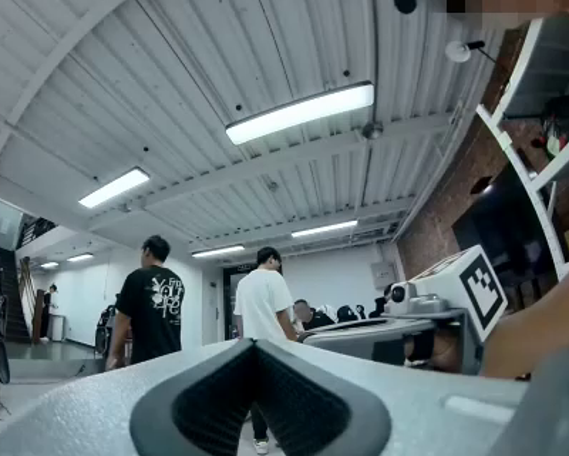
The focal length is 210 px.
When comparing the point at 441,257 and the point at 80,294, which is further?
the point at 80,294

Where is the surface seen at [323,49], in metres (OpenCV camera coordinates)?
(0.366, -1.480, 1.512)

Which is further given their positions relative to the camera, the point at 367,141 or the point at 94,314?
the point at 94,314

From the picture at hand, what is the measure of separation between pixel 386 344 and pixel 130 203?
379.8 cm

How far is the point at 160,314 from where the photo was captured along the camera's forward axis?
1036 millimetres

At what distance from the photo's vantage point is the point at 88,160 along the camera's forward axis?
1.99 metres

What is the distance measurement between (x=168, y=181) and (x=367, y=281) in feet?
14.92

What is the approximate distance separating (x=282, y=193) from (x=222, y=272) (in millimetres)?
2650

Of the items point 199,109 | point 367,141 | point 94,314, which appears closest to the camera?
point 199,109

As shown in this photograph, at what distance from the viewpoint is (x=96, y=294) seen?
3.76 m

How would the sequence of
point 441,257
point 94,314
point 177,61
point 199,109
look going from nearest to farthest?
point 177,61
point 199,109
point 441,257
point 94,314

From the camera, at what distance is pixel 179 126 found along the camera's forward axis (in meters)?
1.97

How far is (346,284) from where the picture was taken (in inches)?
190.58

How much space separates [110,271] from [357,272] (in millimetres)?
5768

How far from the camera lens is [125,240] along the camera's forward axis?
3906mm

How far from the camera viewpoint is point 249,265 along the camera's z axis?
190.11 inches

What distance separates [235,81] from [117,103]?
1.15m

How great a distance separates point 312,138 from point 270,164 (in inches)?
22.60

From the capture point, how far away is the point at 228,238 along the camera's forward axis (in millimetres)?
4627

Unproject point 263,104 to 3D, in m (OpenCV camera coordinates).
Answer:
(-0.176, -1.212, 1.949)

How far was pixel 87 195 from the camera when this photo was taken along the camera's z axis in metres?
1.93

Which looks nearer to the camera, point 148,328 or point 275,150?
point 148,328

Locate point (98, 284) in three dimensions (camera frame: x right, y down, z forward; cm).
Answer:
(-431.8, 131.7, 383.2)
